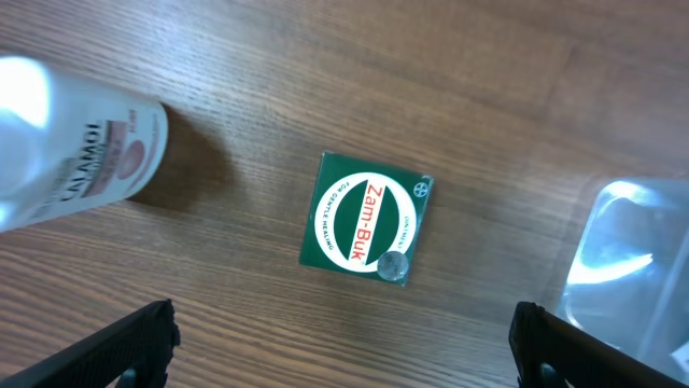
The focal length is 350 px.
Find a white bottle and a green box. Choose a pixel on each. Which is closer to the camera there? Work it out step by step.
White bottle: at (84, 129), depth ≈ 12.7 cm
Green box: at (369, 203), depth ≈ 19.0 cm
Compare the depths: 12.7 < 19.0
Closer: white bottle
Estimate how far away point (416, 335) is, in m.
0.229
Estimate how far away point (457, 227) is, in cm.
22.1
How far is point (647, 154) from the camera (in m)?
0.221
